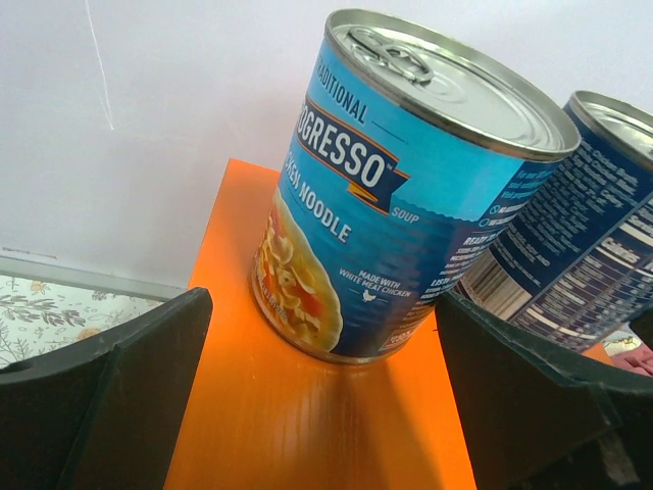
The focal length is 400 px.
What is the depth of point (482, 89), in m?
0.143
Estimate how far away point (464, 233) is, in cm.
12.1
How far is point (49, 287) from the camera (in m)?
0.515
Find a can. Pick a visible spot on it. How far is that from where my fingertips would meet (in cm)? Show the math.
Where the fingertips would meet: pixel (319, 300), depth ≈ 14.9 cm
Can: pixel (406, 170), depth ≈ 10.8 cm
Ahead = object depth - fingertip depth = 10.8 - 14.9 = -4.1 cm
Right of the fingertips ≈ 2.5 cm
Down from the fingertips ≈ -4.0 cm
Total distance = √(ahead² + right² + down²) = √((-4.1)² + 2.5² + (-4.0)²) = 6.2 cm
